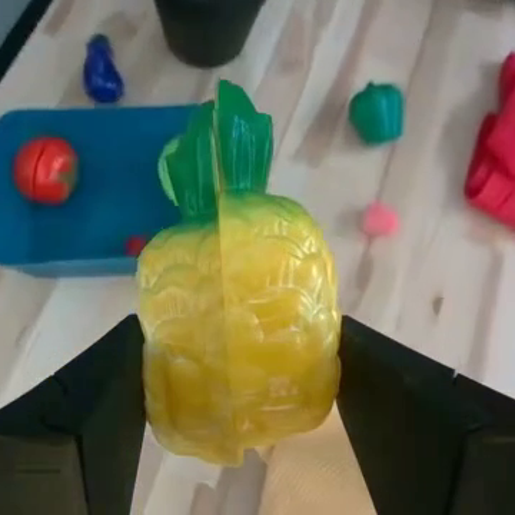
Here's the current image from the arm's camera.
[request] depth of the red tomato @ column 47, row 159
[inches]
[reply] Around 14.3 inches.
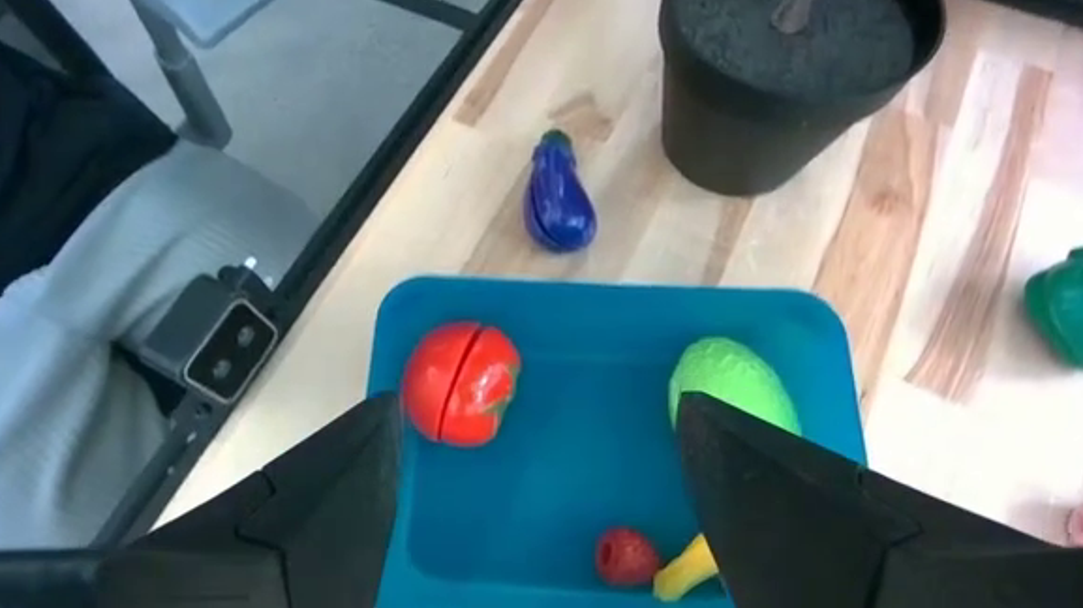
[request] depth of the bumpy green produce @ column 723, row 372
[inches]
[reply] Around 9.9 inches.
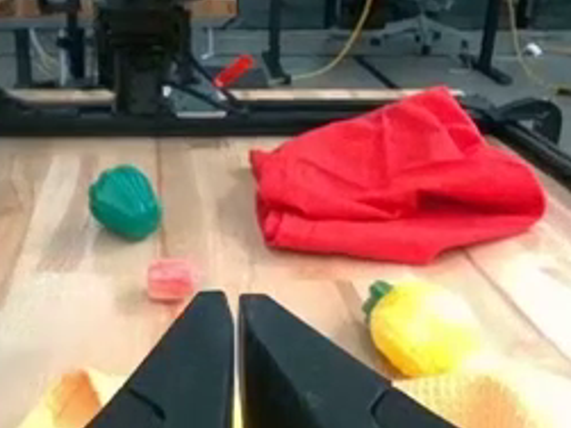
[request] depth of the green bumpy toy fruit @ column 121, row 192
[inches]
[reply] Around 20.6 inches.
